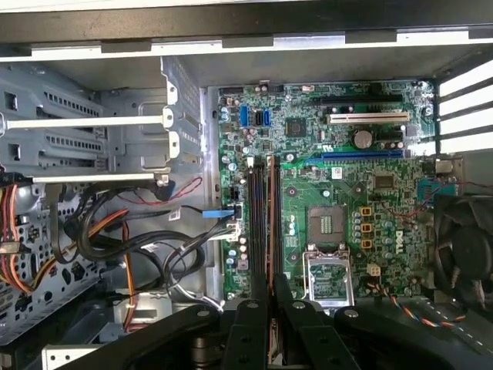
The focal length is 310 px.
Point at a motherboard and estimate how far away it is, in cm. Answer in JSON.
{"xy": [340, 139], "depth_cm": 34.2}
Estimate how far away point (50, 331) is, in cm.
25.5
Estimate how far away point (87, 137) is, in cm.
31.5
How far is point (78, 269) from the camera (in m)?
0.324
